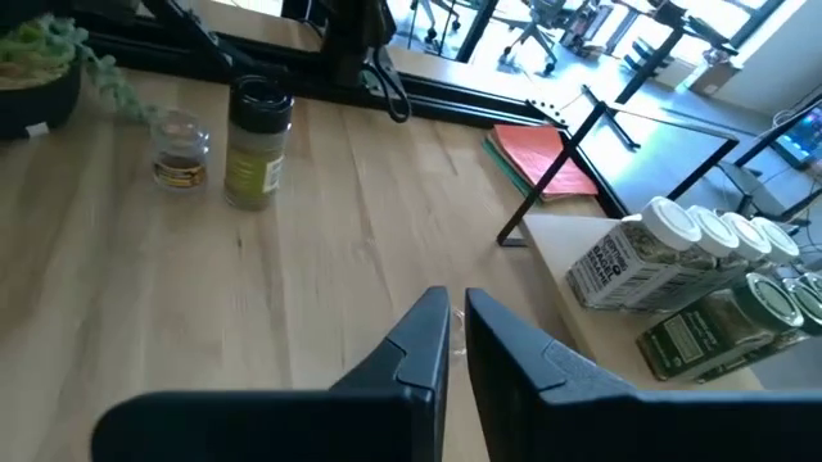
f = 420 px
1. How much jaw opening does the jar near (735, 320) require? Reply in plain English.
5.1 centimetres
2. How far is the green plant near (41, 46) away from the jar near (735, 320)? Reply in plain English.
Roughly 54.8 centimetres in a straight line.
